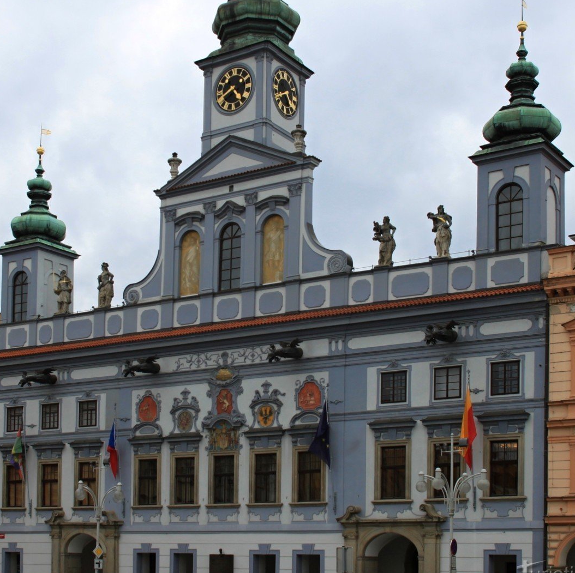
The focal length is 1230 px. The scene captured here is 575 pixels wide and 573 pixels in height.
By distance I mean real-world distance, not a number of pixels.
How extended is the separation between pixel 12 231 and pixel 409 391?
998 inches

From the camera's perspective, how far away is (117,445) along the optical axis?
53.3 meters

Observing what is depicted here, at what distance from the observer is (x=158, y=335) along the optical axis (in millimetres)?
52659

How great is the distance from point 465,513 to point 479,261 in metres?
8.97

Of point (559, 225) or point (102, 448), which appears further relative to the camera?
point (102, 448)

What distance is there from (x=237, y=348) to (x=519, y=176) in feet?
44.4

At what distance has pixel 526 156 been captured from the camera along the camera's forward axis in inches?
1776

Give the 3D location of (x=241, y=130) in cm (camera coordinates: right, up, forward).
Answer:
(-198, 680, 5328)

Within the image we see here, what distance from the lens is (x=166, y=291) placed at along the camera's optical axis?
53.8 m

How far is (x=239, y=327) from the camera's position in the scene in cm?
5008

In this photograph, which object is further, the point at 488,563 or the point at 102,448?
the point at 102,448

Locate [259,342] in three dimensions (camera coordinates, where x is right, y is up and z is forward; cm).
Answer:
(-111, -224, 4990)

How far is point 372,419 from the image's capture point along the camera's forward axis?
4648cm

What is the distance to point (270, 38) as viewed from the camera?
54573 mm

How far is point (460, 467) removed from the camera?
44369mm

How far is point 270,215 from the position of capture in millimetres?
51138

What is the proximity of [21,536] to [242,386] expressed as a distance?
1379 cm

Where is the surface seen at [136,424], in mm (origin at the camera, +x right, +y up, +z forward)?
(-6498, -5940, 53044)

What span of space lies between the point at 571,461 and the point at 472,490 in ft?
12.5

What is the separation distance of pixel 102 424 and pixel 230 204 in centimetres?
1128
